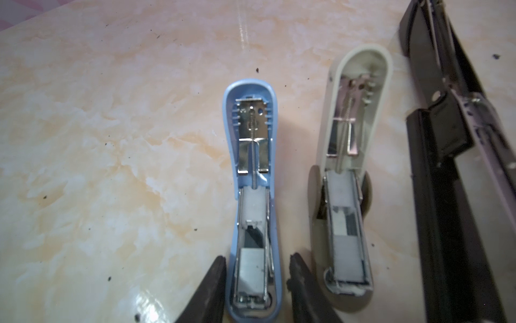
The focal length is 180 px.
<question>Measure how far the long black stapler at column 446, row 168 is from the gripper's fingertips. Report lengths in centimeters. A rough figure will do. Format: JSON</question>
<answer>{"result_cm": 12}</answer>
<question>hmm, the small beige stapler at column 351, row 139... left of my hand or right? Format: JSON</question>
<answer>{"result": "right"}</answer>
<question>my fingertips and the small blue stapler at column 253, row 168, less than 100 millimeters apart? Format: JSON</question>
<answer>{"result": true}</answer>
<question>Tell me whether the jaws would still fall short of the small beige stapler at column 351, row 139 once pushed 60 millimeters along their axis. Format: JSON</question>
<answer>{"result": false}</answer>
